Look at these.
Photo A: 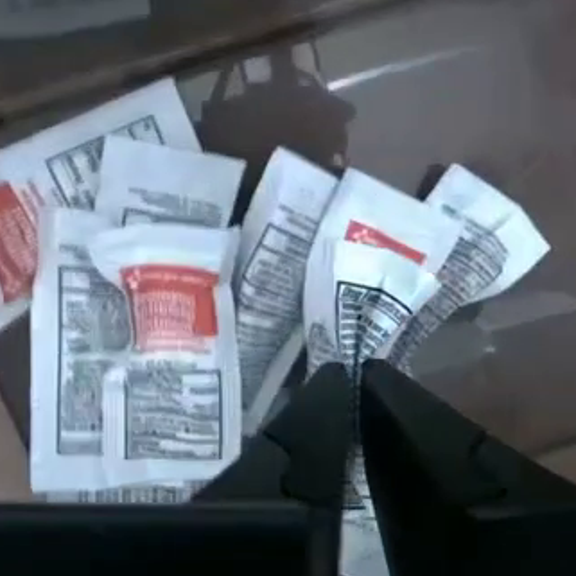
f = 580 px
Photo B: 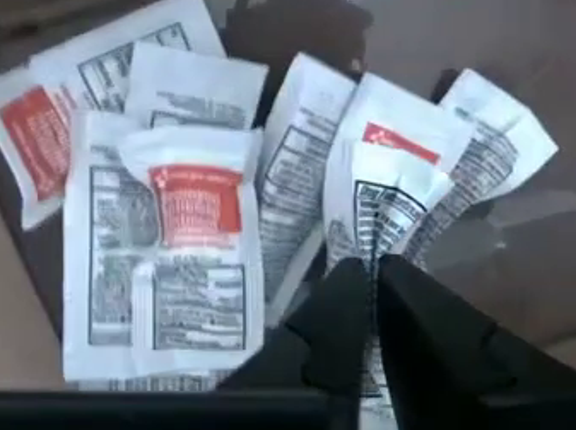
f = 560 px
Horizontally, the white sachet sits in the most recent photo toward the left.
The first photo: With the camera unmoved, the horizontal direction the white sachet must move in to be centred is right.
